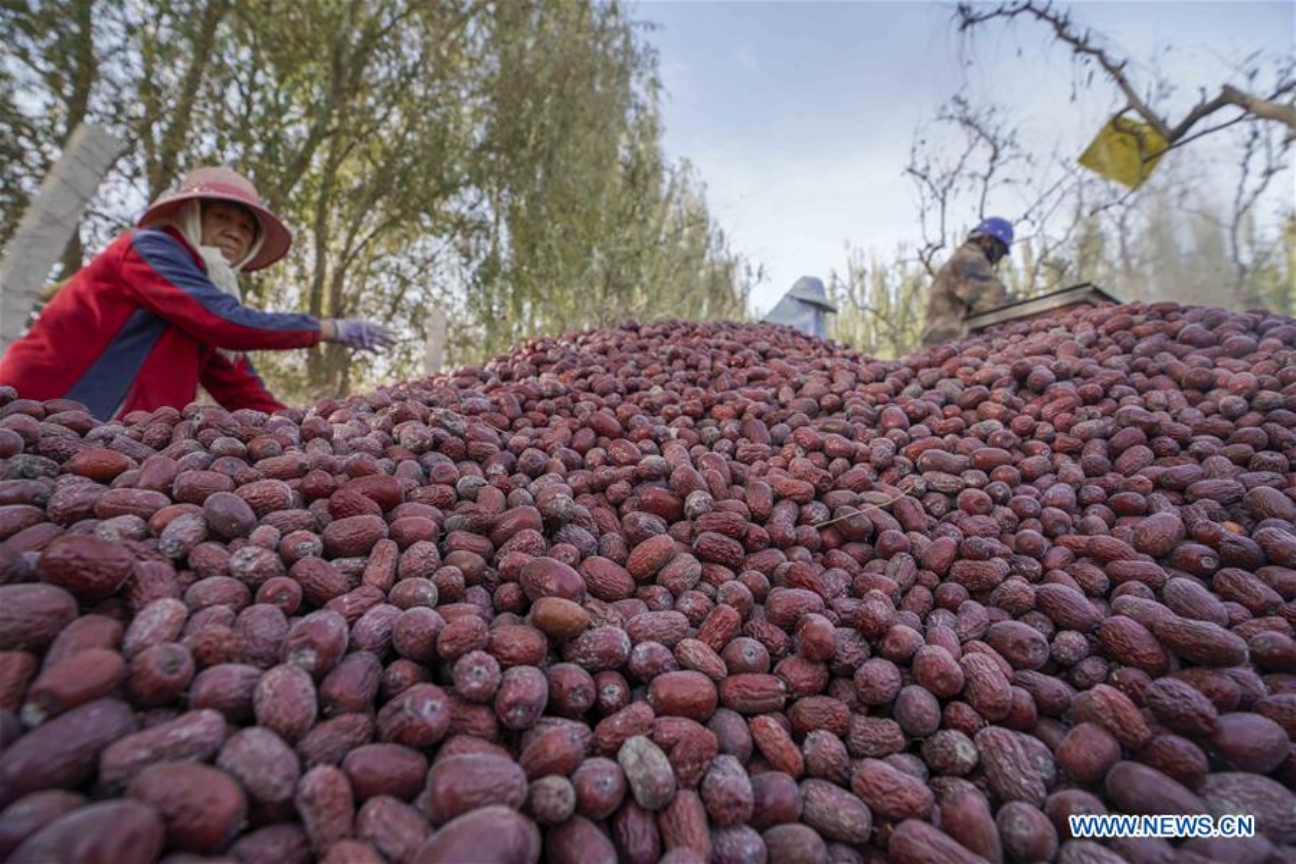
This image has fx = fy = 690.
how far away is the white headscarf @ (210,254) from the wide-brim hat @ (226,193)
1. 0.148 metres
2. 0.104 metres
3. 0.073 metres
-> 1
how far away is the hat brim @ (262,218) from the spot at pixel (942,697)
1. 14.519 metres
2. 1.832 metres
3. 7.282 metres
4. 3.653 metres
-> 2
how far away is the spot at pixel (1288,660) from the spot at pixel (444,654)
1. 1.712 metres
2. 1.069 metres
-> 2
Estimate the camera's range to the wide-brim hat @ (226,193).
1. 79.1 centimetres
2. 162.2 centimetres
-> 2
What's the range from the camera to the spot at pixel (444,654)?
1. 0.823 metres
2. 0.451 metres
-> 1
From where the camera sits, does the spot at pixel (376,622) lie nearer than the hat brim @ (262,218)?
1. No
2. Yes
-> 2
